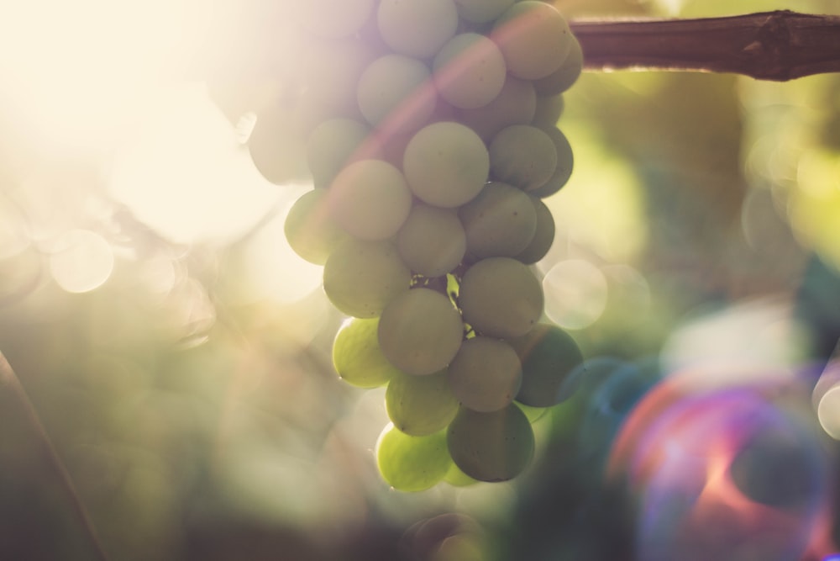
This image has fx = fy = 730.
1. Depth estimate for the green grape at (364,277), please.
135 mm
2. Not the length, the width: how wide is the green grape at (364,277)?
16 mm
